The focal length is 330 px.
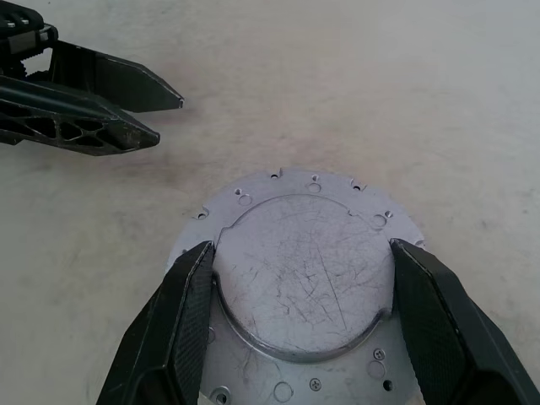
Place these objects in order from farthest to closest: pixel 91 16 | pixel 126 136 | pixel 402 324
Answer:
1. pixel 91 16
2. pixel 126 136
3. pixel 402 324

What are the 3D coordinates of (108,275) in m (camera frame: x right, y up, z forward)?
(-0.069, -0.033, 0.146)

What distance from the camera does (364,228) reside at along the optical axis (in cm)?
10.6

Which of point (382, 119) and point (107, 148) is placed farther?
point (382, 119)

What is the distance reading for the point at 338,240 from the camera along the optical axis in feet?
0.338

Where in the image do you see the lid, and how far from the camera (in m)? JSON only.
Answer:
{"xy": [305, 272], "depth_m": 0.097}

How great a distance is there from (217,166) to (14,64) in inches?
4.04

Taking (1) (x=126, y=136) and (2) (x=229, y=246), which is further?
(1) (x=126, y=136)

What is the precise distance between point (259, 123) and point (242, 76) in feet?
0.176

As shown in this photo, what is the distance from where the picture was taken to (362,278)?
0.096 metres

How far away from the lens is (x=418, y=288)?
83 mm

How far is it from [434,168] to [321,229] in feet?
0.320

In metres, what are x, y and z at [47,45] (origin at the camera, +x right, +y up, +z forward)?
(-0.111, 0.079, 0.168)

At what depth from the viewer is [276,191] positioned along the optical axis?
0.120m

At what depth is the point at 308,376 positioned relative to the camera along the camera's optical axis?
0.084 meters

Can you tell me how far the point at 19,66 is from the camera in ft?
0.497

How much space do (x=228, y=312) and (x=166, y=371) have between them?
3.4 cm

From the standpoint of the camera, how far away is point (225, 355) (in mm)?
89
